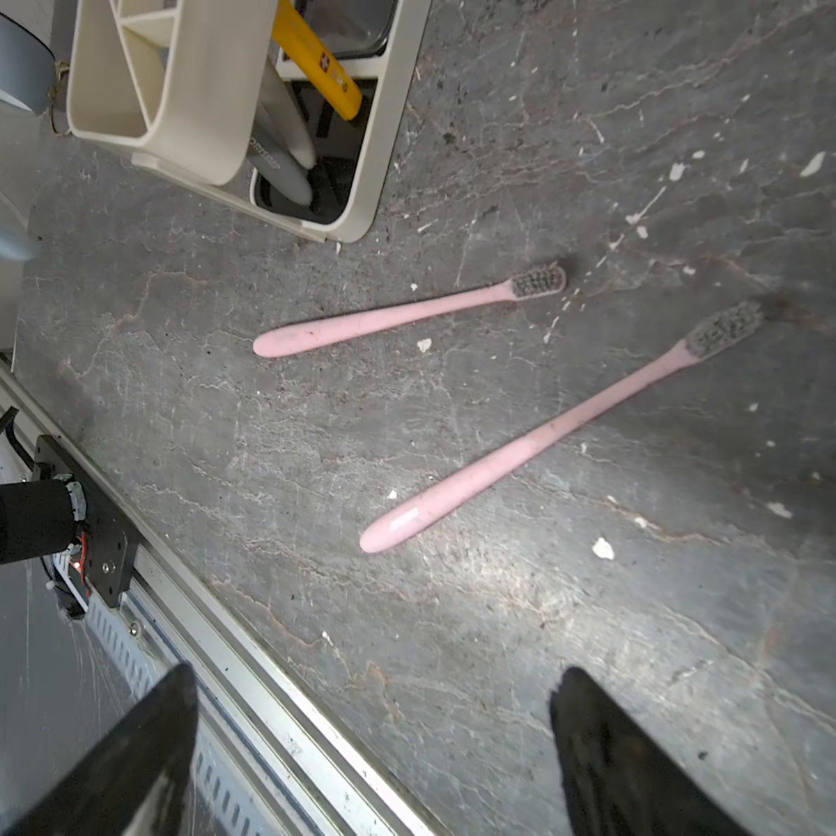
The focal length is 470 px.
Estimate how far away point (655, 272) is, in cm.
17.0
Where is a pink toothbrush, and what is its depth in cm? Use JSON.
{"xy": [736, 323], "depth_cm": 15.1}
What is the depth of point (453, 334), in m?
0.22
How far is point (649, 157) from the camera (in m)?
0.17
